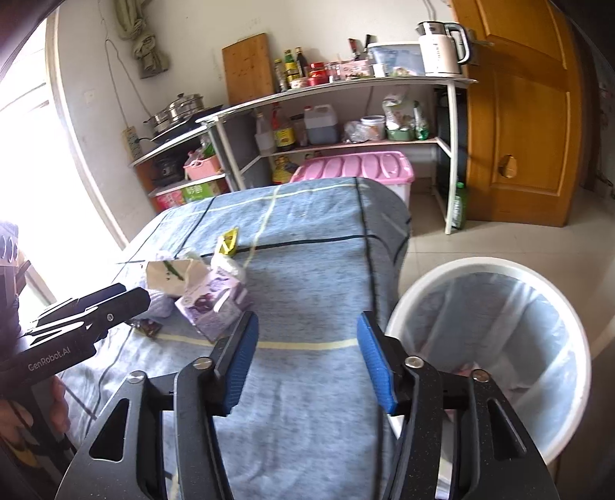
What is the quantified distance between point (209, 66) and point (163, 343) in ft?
5.325

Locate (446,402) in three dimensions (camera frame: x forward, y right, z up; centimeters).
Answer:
(6.0, 4.9, -5.0)

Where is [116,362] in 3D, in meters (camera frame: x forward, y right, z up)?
(0.223, -0.261, -0.142)

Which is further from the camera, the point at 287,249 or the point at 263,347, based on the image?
the point at 287,249

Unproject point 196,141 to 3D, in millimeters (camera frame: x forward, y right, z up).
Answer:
(1110, -612, 657)

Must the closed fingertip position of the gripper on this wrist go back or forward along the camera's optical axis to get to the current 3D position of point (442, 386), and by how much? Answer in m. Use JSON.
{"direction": "back", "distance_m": 0.069}

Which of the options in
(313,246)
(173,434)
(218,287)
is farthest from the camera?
(313,246)

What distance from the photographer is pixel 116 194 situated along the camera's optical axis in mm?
1065

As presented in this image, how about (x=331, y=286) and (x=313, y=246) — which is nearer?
(x=331, y=286)

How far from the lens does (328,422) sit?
147 mm

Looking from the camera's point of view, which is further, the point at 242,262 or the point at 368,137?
the point at 368,137

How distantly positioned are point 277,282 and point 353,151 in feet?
3.750

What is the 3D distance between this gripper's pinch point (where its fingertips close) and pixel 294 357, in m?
0.087

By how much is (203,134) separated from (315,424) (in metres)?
1.232

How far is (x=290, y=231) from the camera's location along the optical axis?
1.125 ft

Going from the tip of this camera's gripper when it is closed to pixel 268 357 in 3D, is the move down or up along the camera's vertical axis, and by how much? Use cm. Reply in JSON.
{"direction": "down", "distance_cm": 5.5}

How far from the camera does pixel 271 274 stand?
11.28 inches

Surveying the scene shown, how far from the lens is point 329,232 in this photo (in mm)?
325

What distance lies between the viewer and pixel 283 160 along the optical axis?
1317 mm

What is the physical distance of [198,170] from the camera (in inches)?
42.21

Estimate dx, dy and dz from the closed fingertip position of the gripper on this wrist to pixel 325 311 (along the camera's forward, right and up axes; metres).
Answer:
(0.100, 0.018, -0.015)

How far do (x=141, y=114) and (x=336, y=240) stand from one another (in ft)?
5.549

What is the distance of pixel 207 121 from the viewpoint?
2.932 ft

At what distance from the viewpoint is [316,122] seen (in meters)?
1.069

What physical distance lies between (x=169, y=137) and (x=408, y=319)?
1.334 metres

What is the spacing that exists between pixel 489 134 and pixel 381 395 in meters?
1.193

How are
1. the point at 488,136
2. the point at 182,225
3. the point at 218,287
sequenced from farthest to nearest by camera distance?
1. the point at 488,136
2. the point at 182,225
3. the point at 218,287
